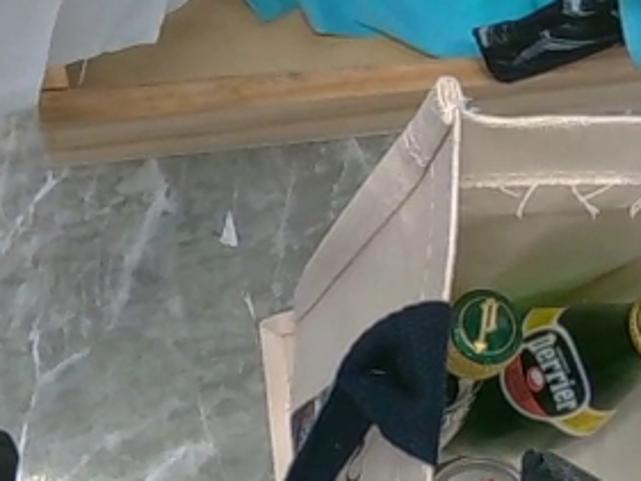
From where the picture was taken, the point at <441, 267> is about 0.214 m away.
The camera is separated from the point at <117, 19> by 0.314 m.
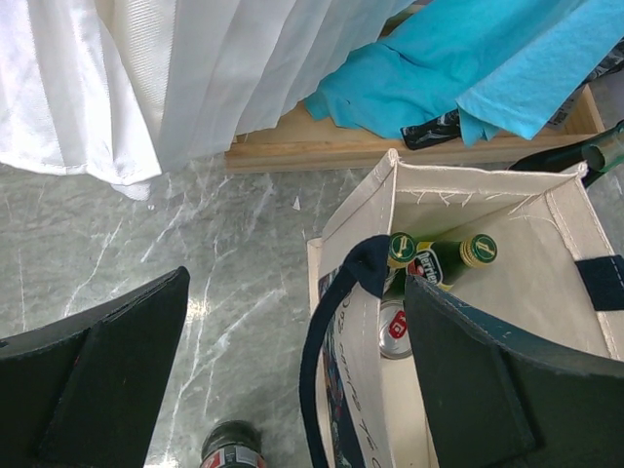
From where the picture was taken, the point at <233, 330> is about 0.438 m away.
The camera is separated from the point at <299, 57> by 0.298 m.
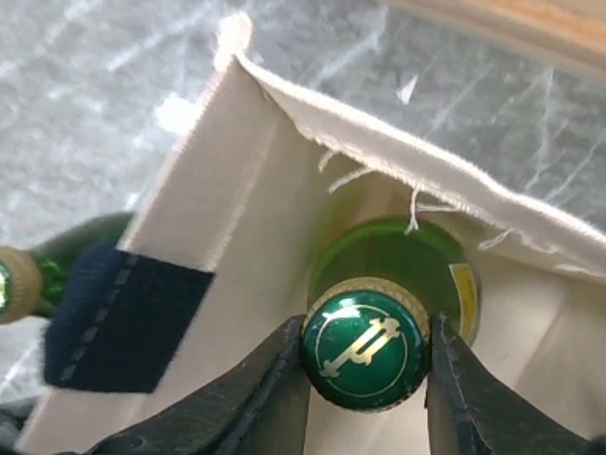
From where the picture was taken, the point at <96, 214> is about 0.429 m away.
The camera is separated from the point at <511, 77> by 0.377 m.
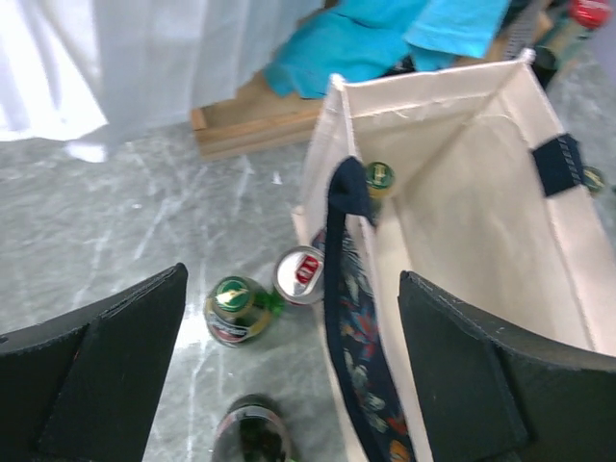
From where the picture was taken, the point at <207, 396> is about 0.407 m away.
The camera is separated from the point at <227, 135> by 0.451 m.
